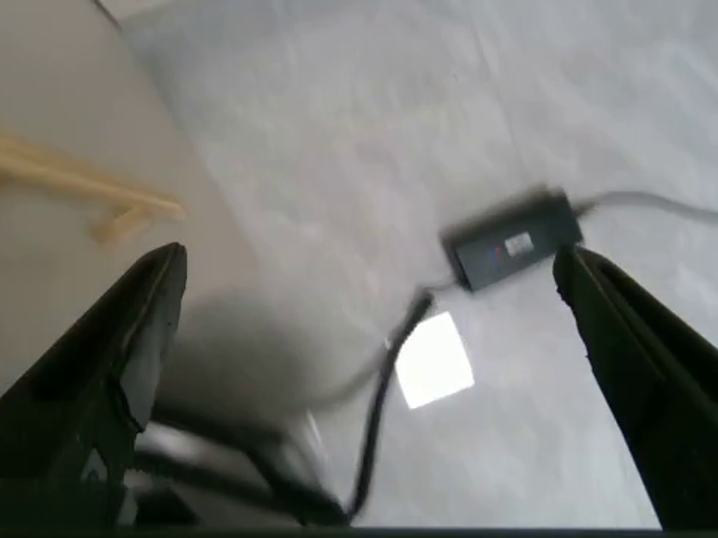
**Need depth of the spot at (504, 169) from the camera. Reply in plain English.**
32 inches or so.

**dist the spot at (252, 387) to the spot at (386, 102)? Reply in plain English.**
Straight line: 20 inches.

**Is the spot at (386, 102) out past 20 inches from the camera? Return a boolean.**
True

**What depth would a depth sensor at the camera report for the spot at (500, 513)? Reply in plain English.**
About 34 inches from the camera.

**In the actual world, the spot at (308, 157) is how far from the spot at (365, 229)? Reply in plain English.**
About 6 inches.

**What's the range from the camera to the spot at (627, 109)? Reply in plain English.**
It's roughly 33 inches from the lens.

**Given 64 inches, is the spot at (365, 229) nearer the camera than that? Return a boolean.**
True

